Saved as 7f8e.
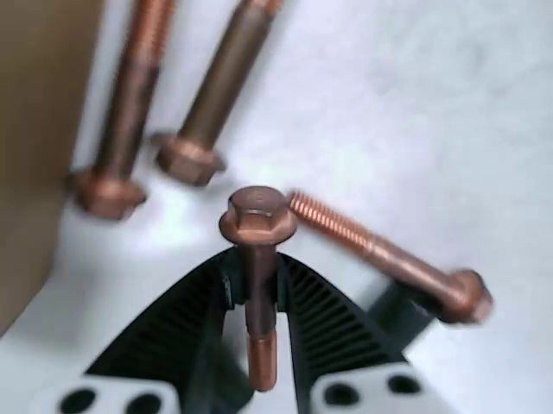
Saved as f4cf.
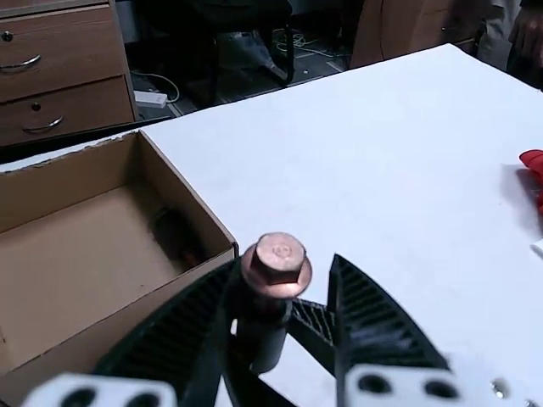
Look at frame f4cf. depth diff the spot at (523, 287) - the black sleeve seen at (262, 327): 0.177 m
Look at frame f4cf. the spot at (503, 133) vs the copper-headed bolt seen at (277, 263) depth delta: 0.329 m
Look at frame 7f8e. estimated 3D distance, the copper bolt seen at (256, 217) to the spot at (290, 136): 0.028 m
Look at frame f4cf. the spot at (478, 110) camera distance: 0.465 m
